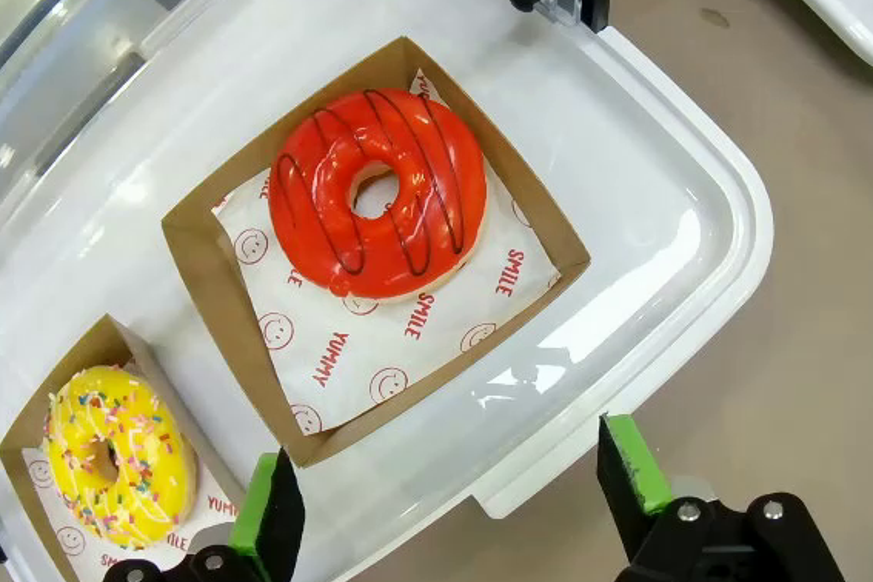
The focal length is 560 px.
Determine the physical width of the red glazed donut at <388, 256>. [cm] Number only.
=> 9.1
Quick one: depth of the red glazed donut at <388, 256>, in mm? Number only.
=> 214
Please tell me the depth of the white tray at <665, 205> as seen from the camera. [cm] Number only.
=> 23.1
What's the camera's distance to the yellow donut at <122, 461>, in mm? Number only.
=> 222
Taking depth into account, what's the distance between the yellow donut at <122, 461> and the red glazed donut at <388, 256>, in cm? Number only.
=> 15.8
